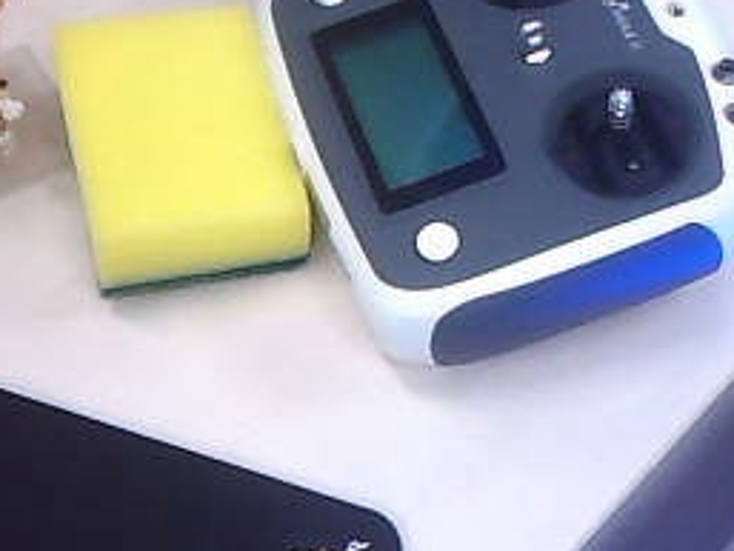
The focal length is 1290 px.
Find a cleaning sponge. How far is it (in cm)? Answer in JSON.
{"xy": [195, 192], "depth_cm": 42.9}
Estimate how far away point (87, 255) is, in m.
0.452
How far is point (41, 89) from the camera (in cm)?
49.0
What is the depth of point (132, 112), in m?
0.444
